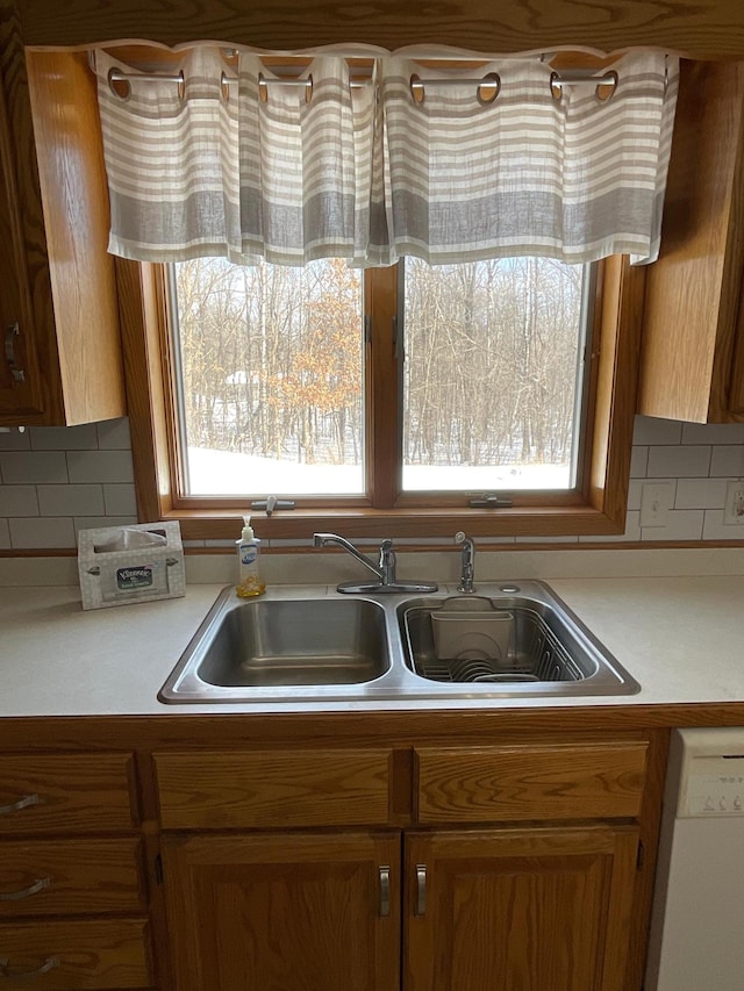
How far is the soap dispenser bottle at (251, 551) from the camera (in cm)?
145.8
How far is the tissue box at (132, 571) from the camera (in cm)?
142.9
